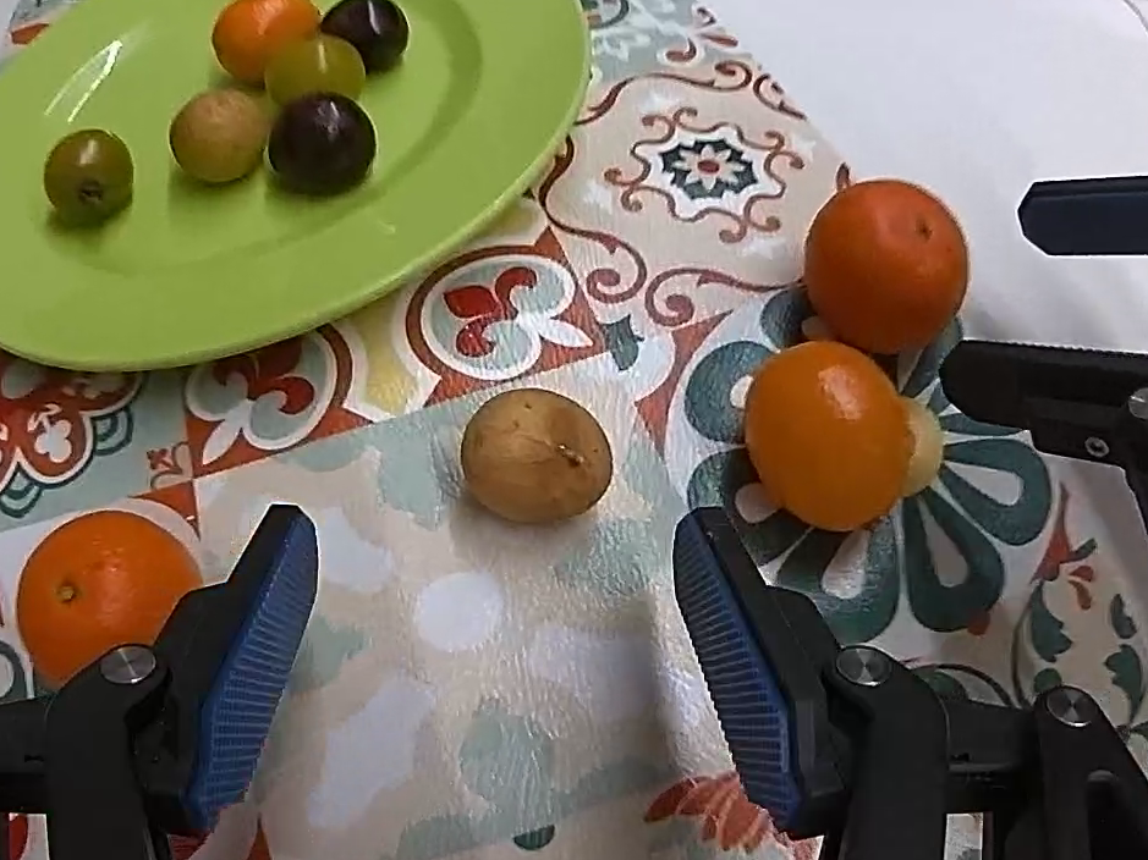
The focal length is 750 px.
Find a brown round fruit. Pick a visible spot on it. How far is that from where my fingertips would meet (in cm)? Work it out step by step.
Where the fingertips would meet: at (494, 525), depth ≈ 13.1 cm
Brown round fruit: at (534, 450), depth ≈ 13.4 cm
Forward = object depth - fingertip depth = 13.4 - 13.1 = 0.3 cm
Right of the fingertips ≈ 0.7 cm
Down from the fingertips ≈ -1.3 cm
Total distance = sqrt(forward^2 + right^2 + down^2) = sqrt(0.3^2 + 0.7^2 + (-1.3)^2) = 1.5 cm
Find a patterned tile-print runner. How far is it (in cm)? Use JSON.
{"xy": [493, 858], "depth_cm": 11.2}
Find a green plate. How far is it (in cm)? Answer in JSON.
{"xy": [201, 274], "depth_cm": 18.0}
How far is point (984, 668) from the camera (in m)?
0.121
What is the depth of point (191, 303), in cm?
16.8
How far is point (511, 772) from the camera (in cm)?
12.1
